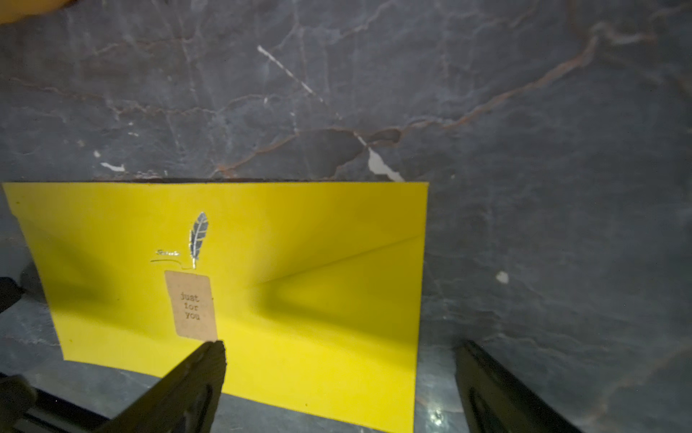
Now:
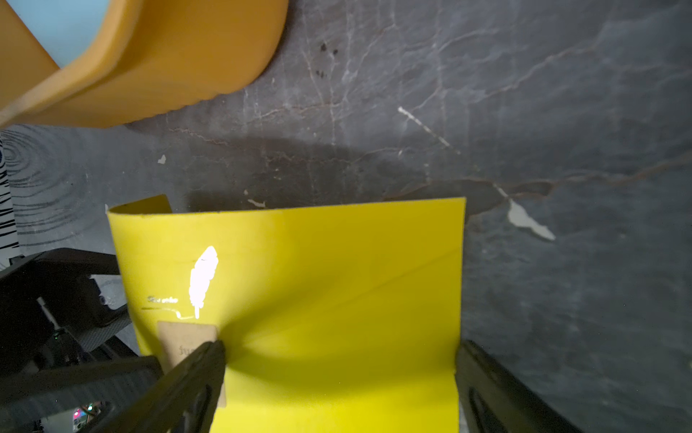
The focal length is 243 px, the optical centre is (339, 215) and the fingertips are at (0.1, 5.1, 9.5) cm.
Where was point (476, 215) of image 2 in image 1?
[341, 166]
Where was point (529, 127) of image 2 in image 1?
[380, 72]
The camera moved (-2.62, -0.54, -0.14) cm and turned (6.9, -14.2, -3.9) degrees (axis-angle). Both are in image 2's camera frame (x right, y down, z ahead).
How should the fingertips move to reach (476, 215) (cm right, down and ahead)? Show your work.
Same point in image 1: (341, 166)
Lens distortion: small
With the camera's turn undone = (341, 166) rotated by (-6.9, 14.2, 3.9) degrees = (405, 197)
Disparity in x = 405 - 476 = -71 px
Pixels from centre = 405 - 339 = 66 px
Depth = (focal length * move right - pixels from centre * move ahead) / disparity = (243 * (-2.62) - 66 * (-0.14)) / (-71) = (-636.66 - (-9.24)) / (-71) = -627.42 / (-71) = 8.8 cm
Right of the camera = (x - centre x) * depth / focal length = (476 - 339) * 8.8 / 243 = 5.0 cm
Down from the camera = (y - centre y) * depth / focal length = (215 - 215) * 8.8 / 243 = 0.0 cm
From the fingertips = (right, down, depth) - fingertips = (5.0, 0.0, 8.8) - (0.1, 5.1, 9.5) = (4.9, -5.1, -0.7) cm
Between the fingers? no
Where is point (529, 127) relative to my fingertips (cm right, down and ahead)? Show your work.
Same point in image 1: (380, 72)
Lens distortion: small
With the camera's turn undone = (380, 72) rotated by (-6.9, 14.2, 3.9) degrees = (450, 105)
Disparity in x = 450 - 529 = -79 px
Pixels from centre = 450 - 339 = 111 px
Depth = (focal length * move right - pixels from centre * move ahead) / disparity = (243 * (-2.62) - 111 * (-0.14)) / (-79) = (-636.66 - (-15.54)) / (-79) = -621.12 / (-79) = 7.9 cm
Right of the camera: about 6.2 cm
Down from the camera: about -2.7 cm
From the fingertips = (right, down, depth) - fingertips = (6.2, -2.7, 7.9) - (0.1, 5.1, 9.5) = (6.1, -7.8, -1.6) cm
Between the fingers? no
